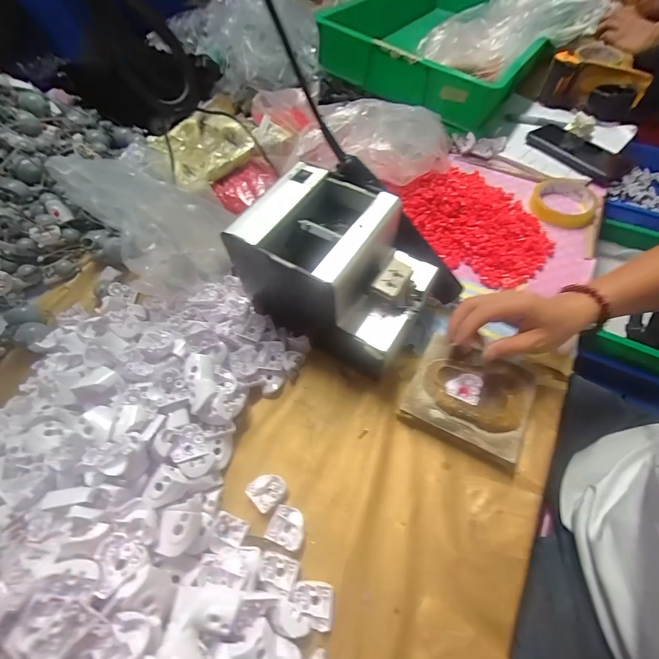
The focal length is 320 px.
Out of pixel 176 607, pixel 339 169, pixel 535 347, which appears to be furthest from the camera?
pixel 339 169

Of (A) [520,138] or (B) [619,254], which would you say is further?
(B) [619,254]

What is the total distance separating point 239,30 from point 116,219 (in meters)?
0.62

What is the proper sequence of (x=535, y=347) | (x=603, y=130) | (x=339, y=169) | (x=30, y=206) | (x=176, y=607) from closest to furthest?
(x=176, y=607)
(x=535, y=347)
(x=339, y=169)
(x=30, y=206)
(x=603, y=130)

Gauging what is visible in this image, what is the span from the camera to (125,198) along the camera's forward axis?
385mm

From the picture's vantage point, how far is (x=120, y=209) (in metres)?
0.39

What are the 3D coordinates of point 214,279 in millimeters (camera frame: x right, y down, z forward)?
(-161, -69, 455)

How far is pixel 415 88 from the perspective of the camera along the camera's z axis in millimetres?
651

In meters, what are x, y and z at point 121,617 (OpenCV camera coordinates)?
(-0.135, 0.188, 0.204)

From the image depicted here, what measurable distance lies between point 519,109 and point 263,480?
0.84m

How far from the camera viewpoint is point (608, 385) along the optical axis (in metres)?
0.71

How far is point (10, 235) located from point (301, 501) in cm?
54.2

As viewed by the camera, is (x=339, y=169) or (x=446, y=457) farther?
(x=339, y=169)

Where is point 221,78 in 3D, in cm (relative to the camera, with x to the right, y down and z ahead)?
(-27.5, -63.7, 84.2)

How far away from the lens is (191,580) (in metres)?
0.26

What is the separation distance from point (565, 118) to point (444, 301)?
57.9 centimetres

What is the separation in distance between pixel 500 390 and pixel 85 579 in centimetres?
38.1

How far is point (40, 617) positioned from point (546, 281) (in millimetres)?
599

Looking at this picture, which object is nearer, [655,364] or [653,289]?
[653,289]

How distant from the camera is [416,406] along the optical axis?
32.5cm

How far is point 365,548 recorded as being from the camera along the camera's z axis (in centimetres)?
27.9

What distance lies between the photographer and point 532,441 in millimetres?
324

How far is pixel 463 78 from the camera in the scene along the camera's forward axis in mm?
609
